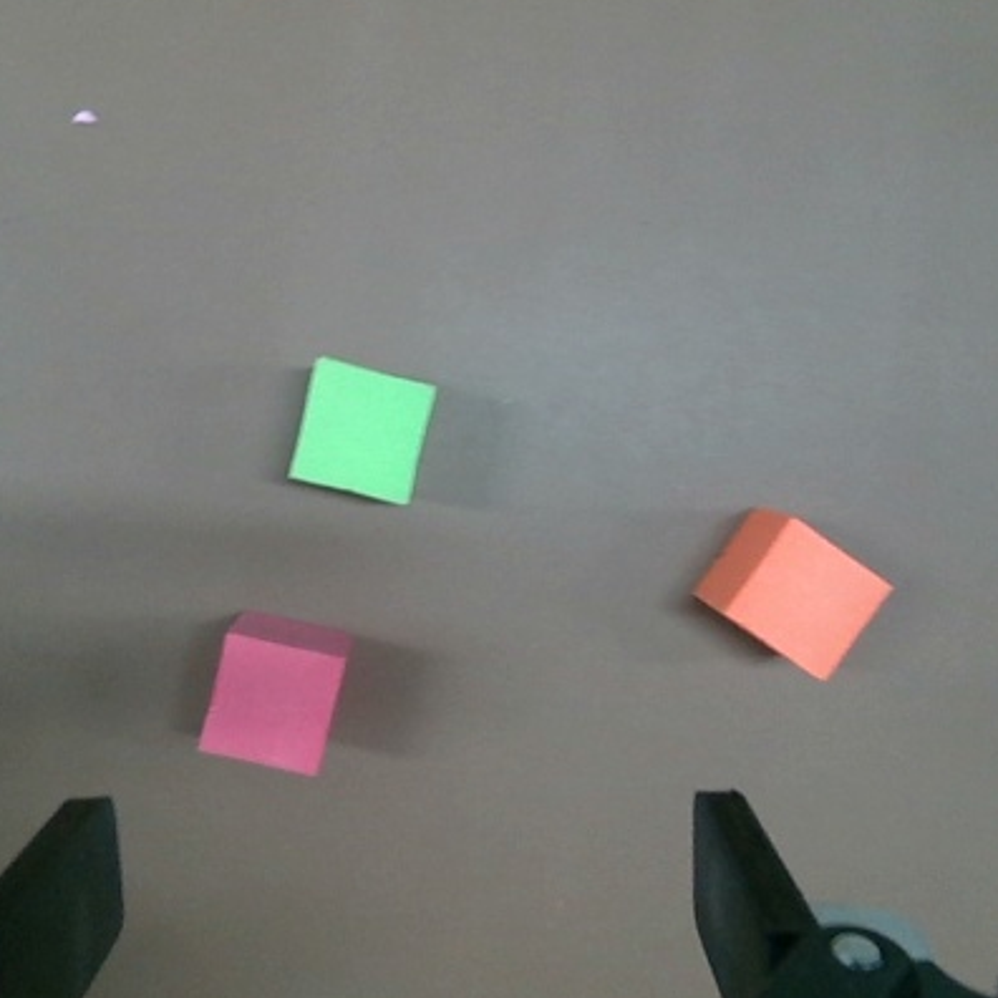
If objects are stored in an array ordered by image column, with index 0 at the left, which gets the last index: the pink cube seen at (273, 704) or the block seen at (782, 583)?
the block
If a card slides sideways across the lens and the pink cube seen at (273, 704) is still visible after the block seen at (782, 583) is hidden, which side did the card come from, right or left?
right
